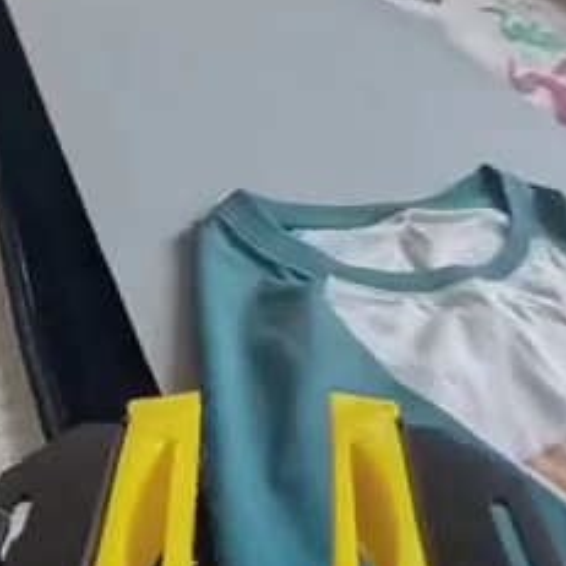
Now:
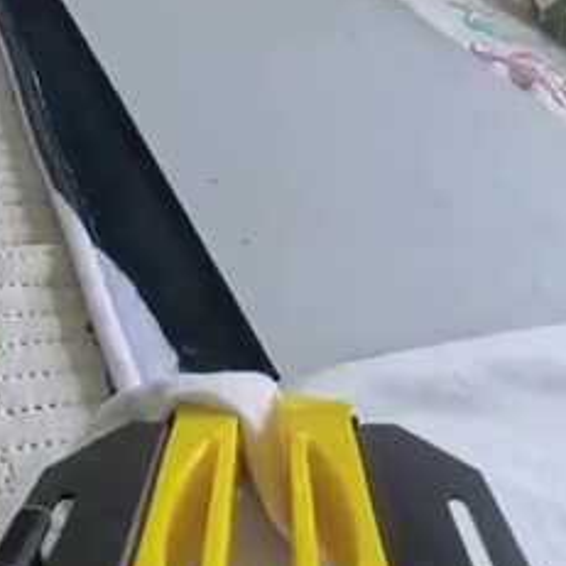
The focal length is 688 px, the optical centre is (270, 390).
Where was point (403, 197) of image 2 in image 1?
[426, 358]
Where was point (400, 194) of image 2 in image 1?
[424, 355]
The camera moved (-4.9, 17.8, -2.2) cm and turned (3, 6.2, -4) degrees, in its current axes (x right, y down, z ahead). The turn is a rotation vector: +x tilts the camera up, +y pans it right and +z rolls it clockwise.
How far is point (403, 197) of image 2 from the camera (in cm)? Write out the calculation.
Match in image 1: (426, 358)
Lens distortion: too large to triangulate
Depth by eye ≈ 57.8 cm
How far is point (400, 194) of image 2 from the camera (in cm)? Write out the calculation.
Match in image 1: (424, 355)
Lens distortion: too large to triangulate
Depth by eye ≈ 58.0 cm
